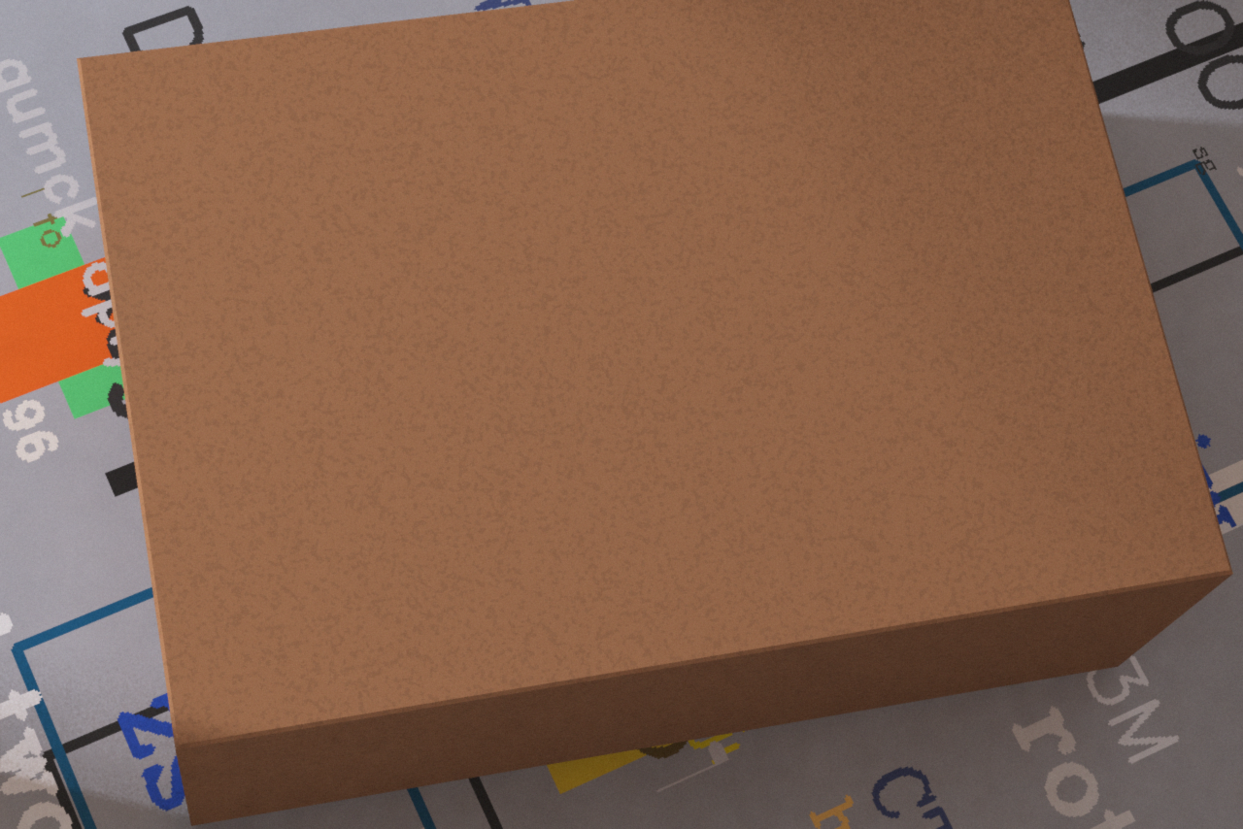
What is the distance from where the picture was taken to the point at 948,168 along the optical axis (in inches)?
22.86

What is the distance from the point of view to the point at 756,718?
605 millimetres

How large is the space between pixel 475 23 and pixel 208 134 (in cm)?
6.7

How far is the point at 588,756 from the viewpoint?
23.94 inches

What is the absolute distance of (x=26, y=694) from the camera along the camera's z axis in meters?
0.599

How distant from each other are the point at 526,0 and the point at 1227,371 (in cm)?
21.3

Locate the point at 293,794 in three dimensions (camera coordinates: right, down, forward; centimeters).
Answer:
(-7.6, 8.8, 58.1)

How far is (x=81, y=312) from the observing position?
0.633m

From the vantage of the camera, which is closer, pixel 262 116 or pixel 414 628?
pixel 414 628

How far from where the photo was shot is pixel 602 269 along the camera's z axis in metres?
0.561

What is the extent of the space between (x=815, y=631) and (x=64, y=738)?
0.186 meters

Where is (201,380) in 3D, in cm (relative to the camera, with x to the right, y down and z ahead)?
(-9.1, -0.7, 54.1)

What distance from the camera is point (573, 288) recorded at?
1.834 ft

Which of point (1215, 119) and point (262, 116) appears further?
point (1215, 119)

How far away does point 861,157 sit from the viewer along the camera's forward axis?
579 millimetres

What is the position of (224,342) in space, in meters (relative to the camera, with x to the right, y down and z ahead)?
(-0.086, -0.016, 0.545)

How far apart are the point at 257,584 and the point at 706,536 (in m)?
0.097

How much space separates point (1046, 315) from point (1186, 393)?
4.22 inches

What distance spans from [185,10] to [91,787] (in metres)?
0.209

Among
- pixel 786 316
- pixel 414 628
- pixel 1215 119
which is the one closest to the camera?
pixel 414 628

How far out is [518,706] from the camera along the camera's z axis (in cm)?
53.9

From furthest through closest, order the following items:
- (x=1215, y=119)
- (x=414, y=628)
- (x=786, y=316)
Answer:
(x=1215, y=119) → (x=786, y=316) → (x=414, y=628)
